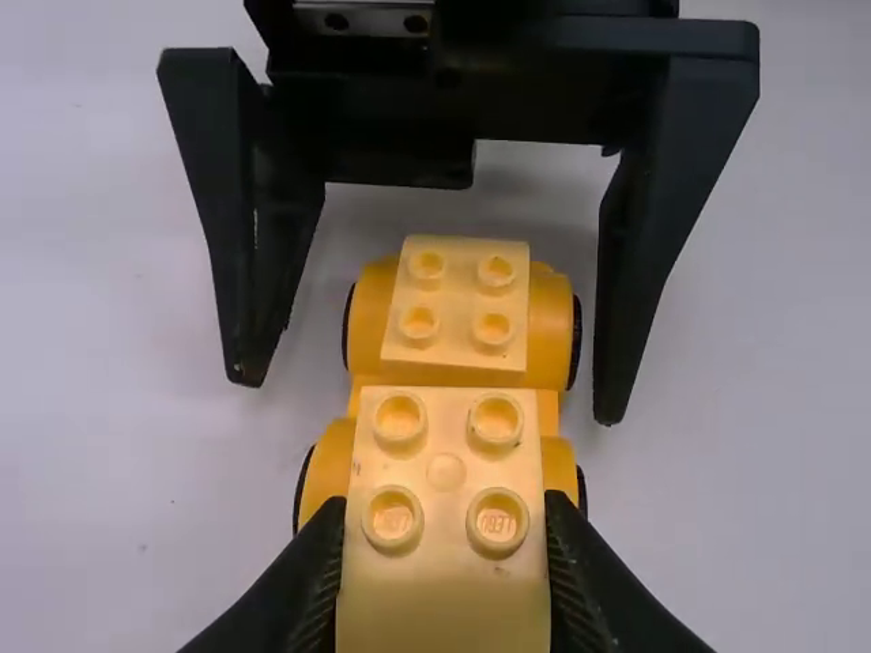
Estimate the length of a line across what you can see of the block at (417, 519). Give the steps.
Physical size: about 3.2 cm
Opposite edges: (346, 519), (543, 519)
Size in the image = 543 - 346 = 197 px
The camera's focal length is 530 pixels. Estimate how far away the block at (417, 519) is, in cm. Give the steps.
Distance = focal length * physical size / size in the image = 530 * 3.2 / 197 = 8.6 cm
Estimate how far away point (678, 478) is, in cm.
13.9
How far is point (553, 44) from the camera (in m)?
0.112
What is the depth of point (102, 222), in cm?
19.3
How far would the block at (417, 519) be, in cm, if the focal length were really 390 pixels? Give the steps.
Distance = focal length * physical size / size in the image = 390 * 3.2 / 197 = 6.3 cm
